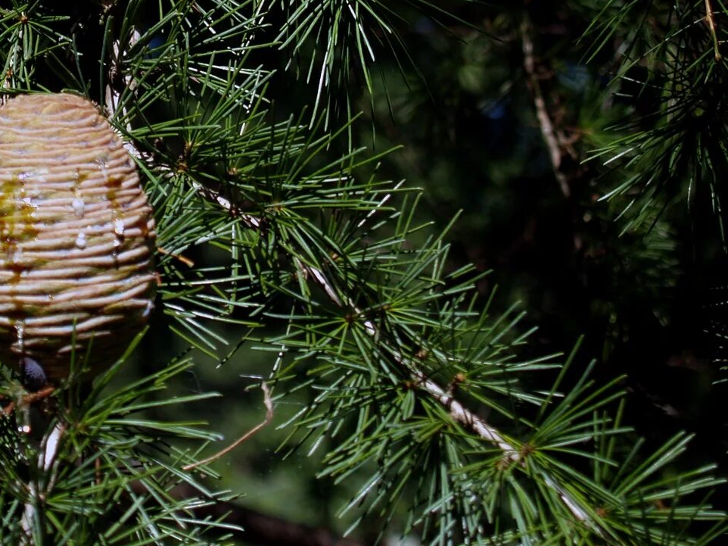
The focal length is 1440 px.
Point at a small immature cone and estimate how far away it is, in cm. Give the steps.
Pixel: (53, 237)
Edges: (40, 94), (65, 377)
Size in the image = sqrt((65 - 40)**2 + (377 - 94)**2) = 284 px
Real size ~ 8.3 cm
Depth = focal length * real size / size in the image = 1440 * 8.3 / 284 = 42.1 cm
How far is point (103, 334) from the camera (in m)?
0.420
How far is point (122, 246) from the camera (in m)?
0.421
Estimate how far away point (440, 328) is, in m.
0.455
